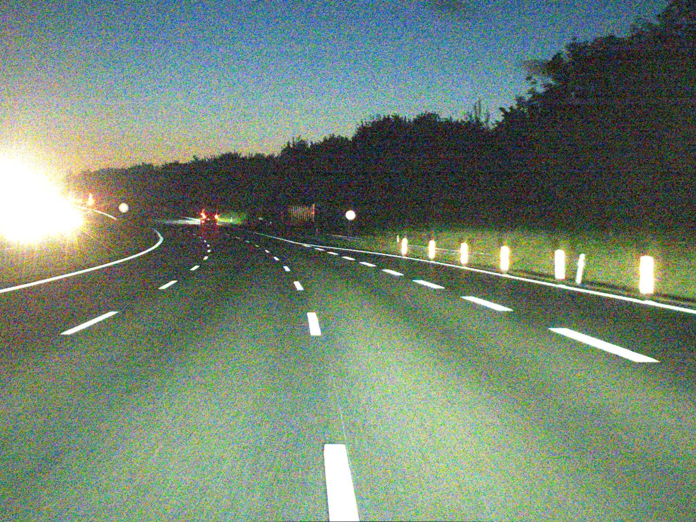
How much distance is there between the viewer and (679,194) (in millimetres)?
50302

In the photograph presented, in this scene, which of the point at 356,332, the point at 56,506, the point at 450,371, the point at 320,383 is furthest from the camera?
the point at 356,332

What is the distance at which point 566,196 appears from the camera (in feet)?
222

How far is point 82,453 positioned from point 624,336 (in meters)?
13.4

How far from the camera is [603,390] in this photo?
14768 millimetres

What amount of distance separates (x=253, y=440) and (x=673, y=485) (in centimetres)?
336

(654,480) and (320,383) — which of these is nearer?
(654,480)

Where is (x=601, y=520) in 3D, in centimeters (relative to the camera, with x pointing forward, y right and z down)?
(807, 138, 140)

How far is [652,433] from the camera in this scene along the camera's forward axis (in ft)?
38.2

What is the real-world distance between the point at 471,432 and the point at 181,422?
7.82 ft

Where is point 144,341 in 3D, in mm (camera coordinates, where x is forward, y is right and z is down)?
(20734, -2831, 1116)

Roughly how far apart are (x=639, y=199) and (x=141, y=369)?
3976 centimetres

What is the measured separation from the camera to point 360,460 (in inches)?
400

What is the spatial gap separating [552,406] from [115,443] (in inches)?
171

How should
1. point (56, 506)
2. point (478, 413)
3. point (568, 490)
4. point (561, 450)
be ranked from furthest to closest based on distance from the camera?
point (478, 413)
point (561, 450)
point (568, 490)
point (56, 506)

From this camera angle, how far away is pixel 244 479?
30.6ft

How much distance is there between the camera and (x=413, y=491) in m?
8.90

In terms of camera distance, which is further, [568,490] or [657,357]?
[657,357]

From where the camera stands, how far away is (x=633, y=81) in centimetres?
7367

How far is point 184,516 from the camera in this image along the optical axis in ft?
26.6

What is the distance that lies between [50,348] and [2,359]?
1.81 m

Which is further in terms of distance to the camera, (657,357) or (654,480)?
(657,357)

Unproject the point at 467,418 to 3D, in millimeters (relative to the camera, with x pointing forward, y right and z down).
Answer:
(12437, 999, 1307)
